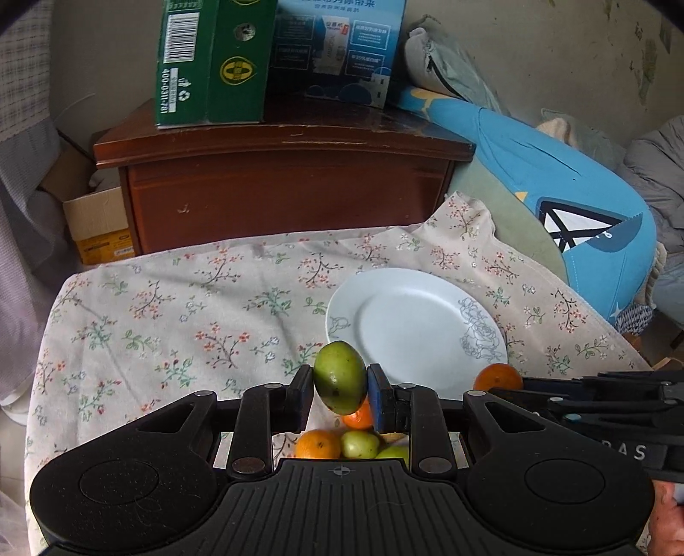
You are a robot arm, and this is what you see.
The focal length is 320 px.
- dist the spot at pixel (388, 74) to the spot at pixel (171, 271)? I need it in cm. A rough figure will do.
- 48cm
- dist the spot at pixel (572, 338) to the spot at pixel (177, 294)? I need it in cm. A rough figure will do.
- 46cm
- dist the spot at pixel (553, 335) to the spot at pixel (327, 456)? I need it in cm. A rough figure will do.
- 31cm
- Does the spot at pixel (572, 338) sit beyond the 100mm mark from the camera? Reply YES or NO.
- YES
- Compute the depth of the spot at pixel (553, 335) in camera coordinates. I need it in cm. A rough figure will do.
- 33cm
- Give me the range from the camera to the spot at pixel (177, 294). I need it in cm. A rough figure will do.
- 32cm
